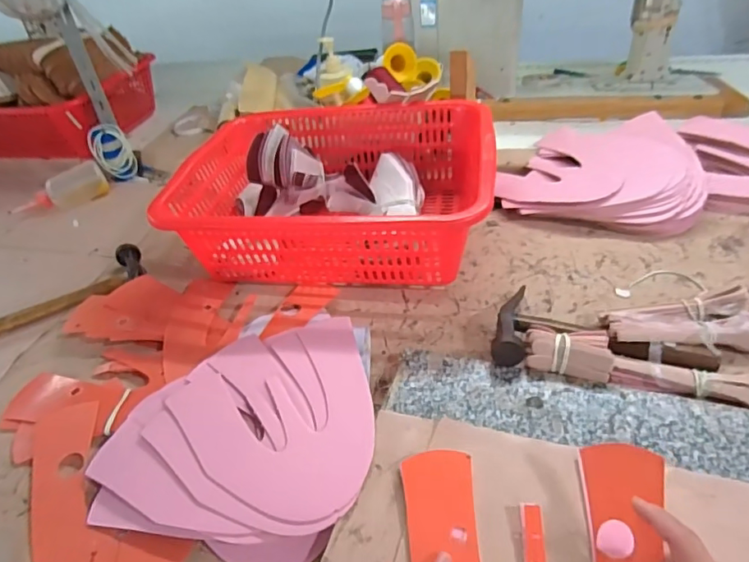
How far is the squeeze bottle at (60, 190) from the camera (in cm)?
92.6
